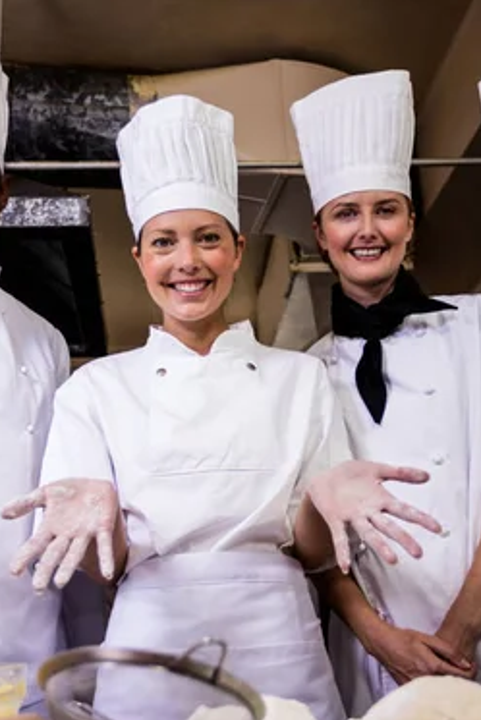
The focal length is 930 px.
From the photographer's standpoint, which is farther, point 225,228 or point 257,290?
point 257,290

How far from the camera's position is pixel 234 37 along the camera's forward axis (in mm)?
3461

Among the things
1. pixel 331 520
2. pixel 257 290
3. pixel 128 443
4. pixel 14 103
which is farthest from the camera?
pixel 257 290

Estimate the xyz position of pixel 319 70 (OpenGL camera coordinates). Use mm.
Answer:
(298, 1093, -3600)

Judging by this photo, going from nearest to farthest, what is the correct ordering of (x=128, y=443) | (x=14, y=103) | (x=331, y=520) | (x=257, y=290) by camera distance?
(x=331, y=520), (x=128, y=443), (x=14, y=103), (x=257, y=290)

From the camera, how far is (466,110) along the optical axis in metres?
3.41

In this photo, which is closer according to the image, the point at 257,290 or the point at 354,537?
the point at 354,537

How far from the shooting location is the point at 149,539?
1460mm

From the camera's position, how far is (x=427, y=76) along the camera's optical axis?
373 centimetres

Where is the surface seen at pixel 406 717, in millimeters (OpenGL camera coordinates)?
(145, -312, -805)

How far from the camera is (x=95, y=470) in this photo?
4.95 feet

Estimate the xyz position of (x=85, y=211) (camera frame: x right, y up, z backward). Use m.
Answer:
(-0.48, 0.46, -2.89)

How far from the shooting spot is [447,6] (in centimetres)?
332

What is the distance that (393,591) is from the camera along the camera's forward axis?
5.27ft

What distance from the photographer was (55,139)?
312 centimetres

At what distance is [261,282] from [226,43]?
230 centimetres

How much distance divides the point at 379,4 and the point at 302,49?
0.36 m

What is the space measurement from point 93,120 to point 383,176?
5.52ft

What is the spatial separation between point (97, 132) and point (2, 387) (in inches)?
66.7

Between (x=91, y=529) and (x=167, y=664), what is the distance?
507 millimetres

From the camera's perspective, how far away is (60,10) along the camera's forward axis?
3.25m

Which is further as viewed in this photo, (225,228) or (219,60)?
(219,60)

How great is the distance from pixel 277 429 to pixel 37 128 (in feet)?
6.42
